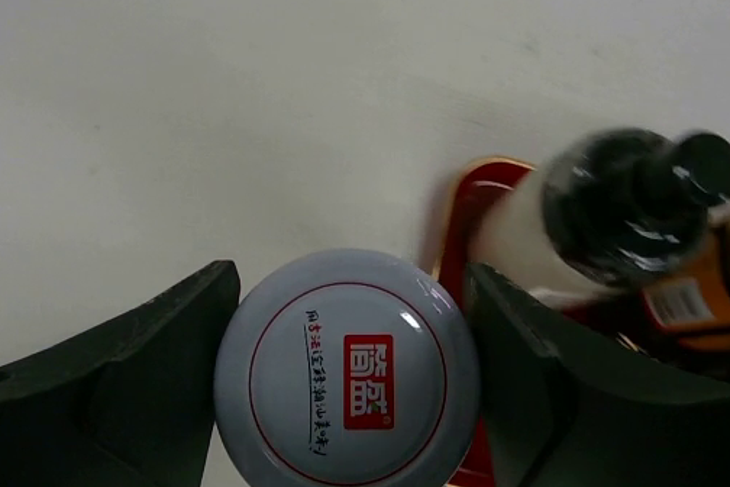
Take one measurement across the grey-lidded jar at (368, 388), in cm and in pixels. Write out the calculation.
Physical size ≈ 5.3 cm
Opposite edges: (215, 388), (478, 388)
Size in pixels = 478 - 215 = 263 px
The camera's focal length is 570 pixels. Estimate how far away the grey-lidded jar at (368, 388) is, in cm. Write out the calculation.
Distance from the camera = focal length · physical size / size in pixels = 570 · 5.3 / 263 = 11.5 cm
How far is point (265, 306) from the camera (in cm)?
11.6
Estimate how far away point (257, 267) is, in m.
0.289
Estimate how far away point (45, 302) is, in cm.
27.0
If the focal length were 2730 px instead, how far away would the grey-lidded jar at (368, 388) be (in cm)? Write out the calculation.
Distance from the camera = focal length · physical size / size in pixels = 2730 · 5.3 / 263 = 55.0 cm
